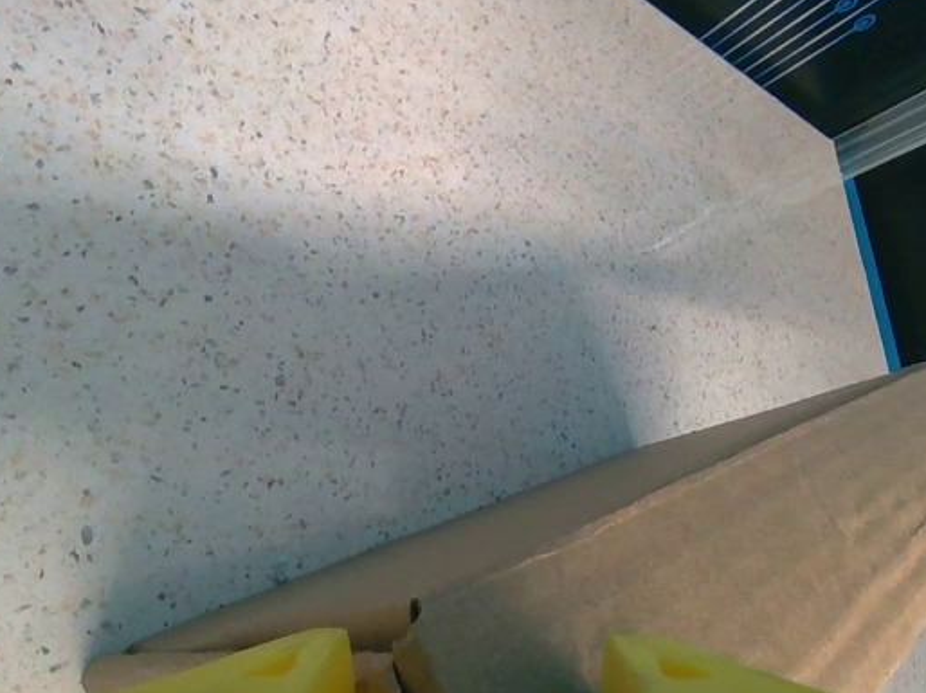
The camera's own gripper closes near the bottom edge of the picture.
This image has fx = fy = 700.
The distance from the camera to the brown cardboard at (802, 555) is 6.2in.
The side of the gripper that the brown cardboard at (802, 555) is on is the right.
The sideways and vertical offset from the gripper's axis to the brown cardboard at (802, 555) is 2.9in right and 1.1in down.
